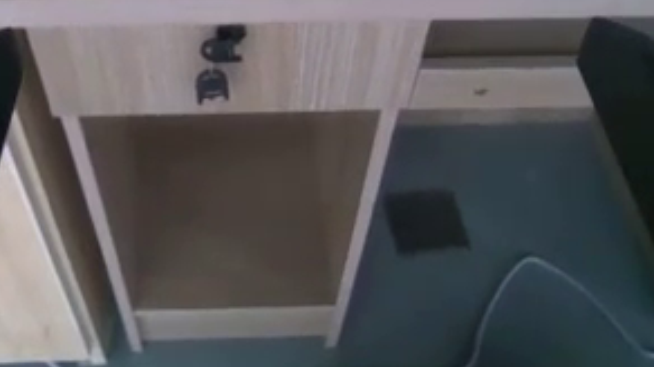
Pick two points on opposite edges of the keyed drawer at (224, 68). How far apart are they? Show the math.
Actual size ≈ 29.2 cm
Opposite edges: (42, 72), (418, 64)
Size in the image = √((418 - 42)² + (72 - 64)²) = 376 px
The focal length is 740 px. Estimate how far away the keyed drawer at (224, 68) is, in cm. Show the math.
Distance = focal length · actual size / size in the image = 740 · 29.2 / 376 = 57.5 cm
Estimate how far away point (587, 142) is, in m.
1.268
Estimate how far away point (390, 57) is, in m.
0.561
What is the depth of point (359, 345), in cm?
106.3
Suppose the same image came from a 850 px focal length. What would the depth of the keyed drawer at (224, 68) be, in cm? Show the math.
Distance = focal length · actual size / size in the image = 850 · 29.2 / 376 = 66.0 cm
